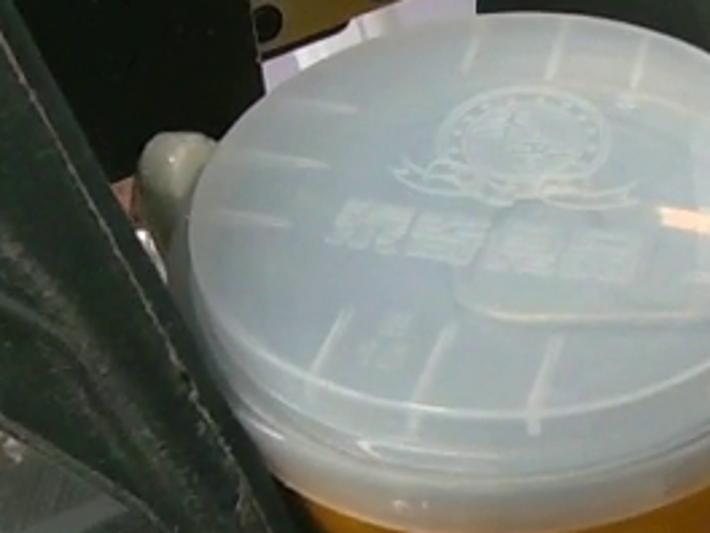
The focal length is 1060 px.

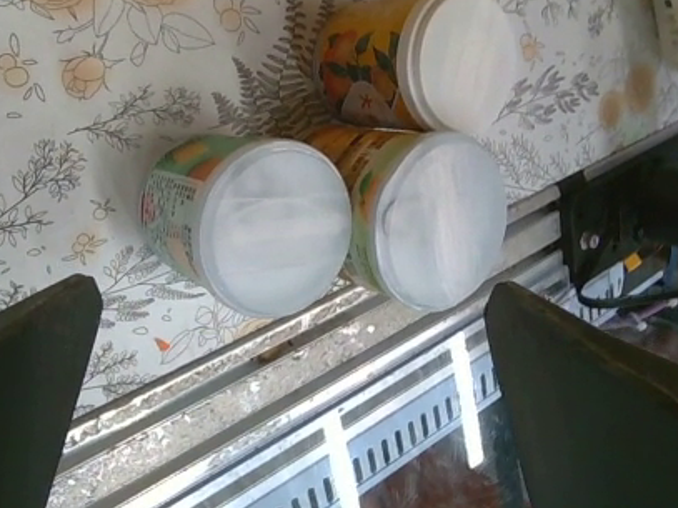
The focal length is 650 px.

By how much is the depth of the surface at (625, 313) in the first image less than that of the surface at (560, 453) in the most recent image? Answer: 25 mm
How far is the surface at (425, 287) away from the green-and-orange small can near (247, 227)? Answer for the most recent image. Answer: about 82 mm
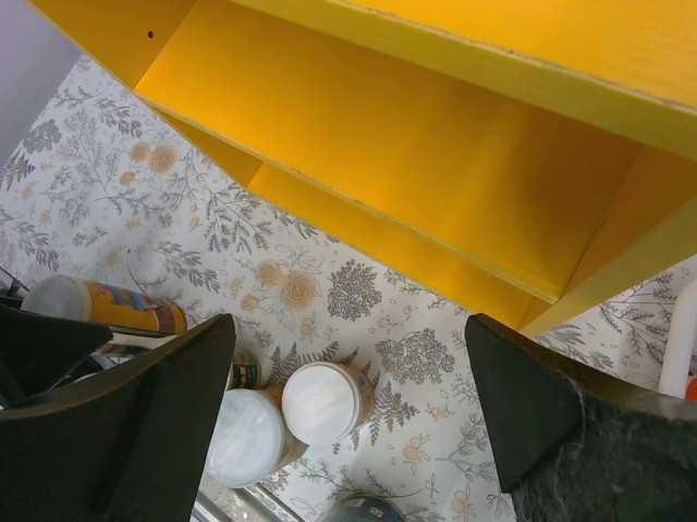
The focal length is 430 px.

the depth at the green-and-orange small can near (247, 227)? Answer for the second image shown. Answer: about 231 mm
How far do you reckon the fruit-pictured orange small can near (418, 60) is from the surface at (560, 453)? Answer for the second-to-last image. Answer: about 190 mm
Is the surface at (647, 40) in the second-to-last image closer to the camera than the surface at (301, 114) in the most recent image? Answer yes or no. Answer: no
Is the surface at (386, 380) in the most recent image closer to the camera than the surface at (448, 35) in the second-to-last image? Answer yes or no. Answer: no
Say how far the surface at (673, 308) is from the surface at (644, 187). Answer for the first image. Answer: about 14 mm
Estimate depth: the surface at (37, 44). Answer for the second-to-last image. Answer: about 239 mm
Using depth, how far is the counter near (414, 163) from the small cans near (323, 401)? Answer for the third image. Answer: about 203 mm
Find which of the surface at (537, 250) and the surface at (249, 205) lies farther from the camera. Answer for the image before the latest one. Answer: the surface at (537, 250)
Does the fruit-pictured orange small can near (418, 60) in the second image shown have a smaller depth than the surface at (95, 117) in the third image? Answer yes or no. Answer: yes
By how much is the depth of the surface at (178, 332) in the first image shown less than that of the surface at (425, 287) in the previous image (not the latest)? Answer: 177 mm
